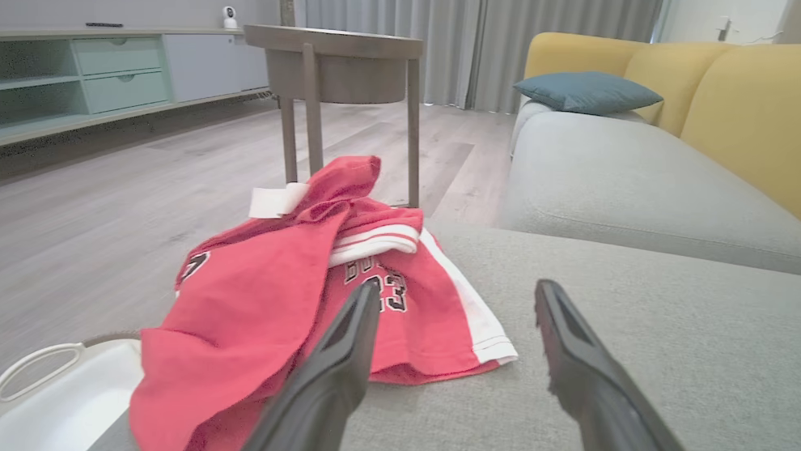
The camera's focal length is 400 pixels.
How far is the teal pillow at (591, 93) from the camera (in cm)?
173.4
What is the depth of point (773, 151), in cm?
93.4
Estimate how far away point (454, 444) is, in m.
0.231
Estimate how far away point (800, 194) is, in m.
0.808
